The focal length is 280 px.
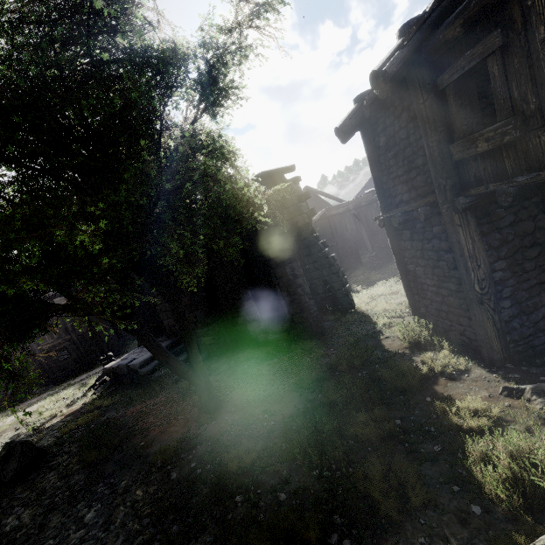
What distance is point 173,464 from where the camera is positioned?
6.25m

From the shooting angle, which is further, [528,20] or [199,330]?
[199,330]

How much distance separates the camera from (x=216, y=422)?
7.44 m

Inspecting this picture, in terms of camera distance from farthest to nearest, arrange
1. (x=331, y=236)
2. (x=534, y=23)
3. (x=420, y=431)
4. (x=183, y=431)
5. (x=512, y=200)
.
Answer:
(x=331, y=236) → (x=183, y=431) → (x=420, y=431) → (x=512, y=200) → (x=534, y=23)

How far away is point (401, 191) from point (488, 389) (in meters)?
4.88

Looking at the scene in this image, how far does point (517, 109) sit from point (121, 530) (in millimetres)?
9378

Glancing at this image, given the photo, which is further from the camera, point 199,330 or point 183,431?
point 199,330

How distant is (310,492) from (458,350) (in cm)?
491

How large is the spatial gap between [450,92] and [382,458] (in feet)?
21.1

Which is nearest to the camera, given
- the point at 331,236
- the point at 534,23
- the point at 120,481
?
the point at 534,23

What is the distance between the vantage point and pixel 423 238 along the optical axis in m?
7.09

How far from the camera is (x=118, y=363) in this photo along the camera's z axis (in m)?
13.8

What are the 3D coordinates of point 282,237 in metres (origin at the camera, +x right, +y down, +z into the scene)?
(0.41, -1.36, 10.83)

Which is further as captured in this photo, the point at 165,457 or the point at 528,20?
the point at 165,457

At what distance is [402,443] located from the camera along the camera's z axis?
192 inches

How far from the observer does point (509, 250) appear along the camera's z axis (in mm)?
5833

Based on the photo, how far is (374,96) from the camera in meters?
6.32

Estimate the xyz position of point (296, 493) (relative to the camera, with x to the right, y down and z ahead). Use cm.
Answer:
(40, 358, 455)

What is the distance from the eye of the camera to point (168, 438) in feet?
24.2

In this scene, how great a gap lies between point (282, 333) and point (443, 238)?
8.09m

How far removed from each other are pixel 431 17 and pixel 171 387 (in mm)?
12514

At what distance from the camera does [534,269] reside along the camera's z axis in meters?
5.88

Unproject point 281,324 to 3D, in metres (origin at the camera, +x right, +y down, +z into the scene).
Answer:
(0.46, 2.73, 14.63)
